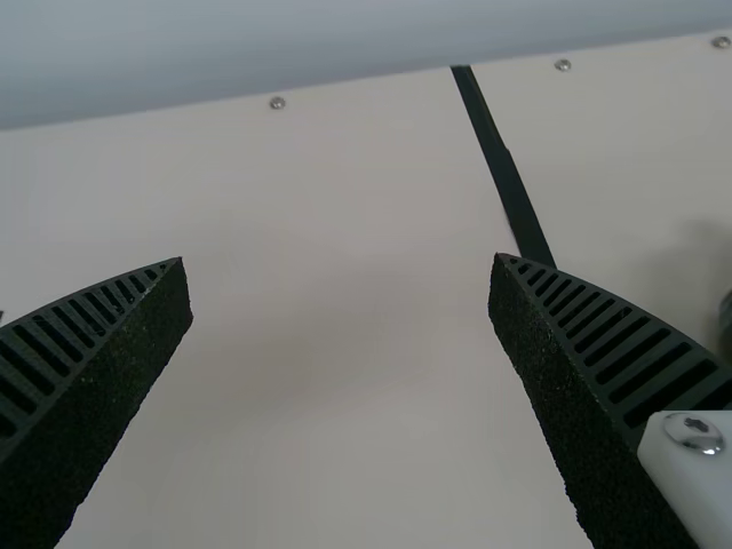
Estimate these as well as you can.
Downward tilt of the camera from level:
58°
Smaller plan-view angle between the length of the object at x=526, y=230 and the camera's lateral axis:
82°
